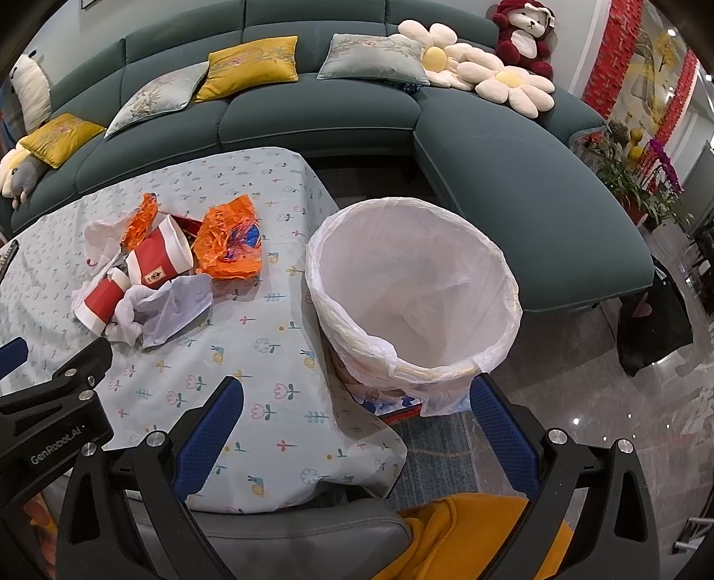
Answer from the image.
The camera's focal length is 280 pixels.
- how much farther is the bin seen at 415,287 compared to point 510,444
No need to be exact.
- 42 cm
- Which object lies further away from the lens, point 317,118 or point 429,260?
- point 317,118
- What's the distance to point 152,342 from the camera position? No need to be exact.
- 25 cm
